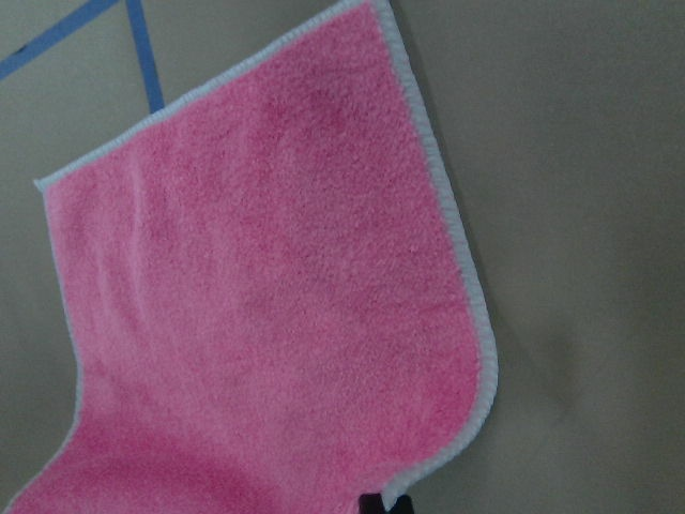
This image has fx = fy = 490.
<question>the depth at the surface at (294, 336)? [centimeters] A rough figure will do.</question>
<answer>Its depth is about 24 cm.</answer>
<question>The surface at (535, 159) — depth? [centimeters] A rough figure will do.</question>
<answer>Somewhere near 19 cm.</answer>
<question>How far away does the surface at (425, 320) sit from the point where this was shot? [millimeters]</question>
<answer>The surface at (425, 320) sits about 209 mm away.</answer>
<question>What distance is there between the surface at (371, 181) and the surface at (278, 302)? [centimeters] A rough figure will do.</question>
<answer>Looks like 7 cm.</answer>
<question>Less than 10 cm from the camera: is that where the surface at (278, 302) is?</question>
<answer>no</answer>
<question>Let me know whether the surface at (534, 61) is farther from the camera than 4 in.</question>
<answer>yes</answer>
